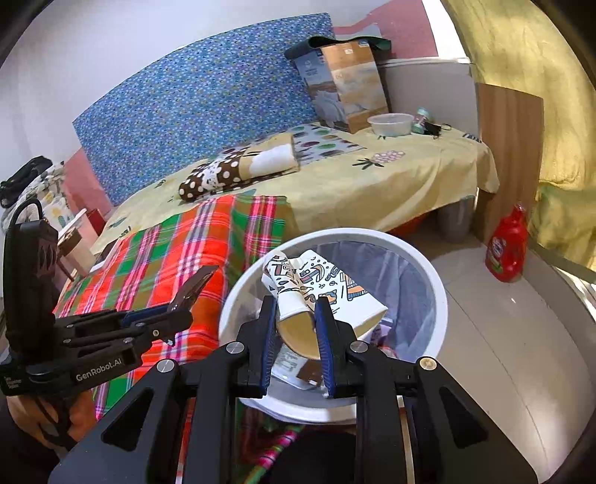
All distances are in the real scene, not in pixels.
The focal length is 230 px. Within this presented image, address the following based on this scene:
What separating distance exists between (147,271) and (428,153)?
0.853 metres

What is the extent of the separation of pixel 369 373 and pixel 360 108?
125.7cm

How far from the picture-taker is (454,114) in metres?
0.661

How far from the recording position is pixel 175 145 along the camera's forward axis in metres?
1.267

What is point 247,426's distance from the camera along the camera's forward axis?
206 millimetres

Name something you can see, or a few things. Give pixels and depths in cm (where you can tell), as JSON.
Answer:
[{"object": "white trash bin", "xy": [428, 276], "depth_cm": 20.9}, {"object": "flattened patterned paper cup", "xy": [328, 294]}]

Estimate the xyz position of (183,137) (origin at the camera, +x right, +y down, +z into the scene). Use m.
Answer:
(-0.704, -0.722, 1.252)

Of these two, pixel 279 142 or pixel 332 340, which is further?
pixel 279 142

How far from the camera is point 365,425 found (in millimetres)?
43

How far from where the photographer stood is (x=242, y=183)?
0.806 meters

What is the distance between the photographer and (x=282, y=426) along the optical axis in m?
0.216

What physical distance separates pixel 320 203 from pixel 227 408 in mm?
590

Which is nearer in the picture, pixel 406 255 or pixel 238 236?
pixel 406 255

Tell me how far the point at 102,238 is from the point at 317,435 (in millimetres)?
1349

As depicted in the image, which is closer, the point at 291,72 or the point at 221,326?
the point at 221,326

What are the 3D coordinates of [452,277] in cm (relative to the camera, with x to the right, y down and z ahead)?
(62.7, 11.5, 73.5)

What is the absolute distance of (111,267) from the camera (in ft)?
1.410

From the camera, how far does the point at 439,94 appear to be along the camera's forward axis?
67.8cm
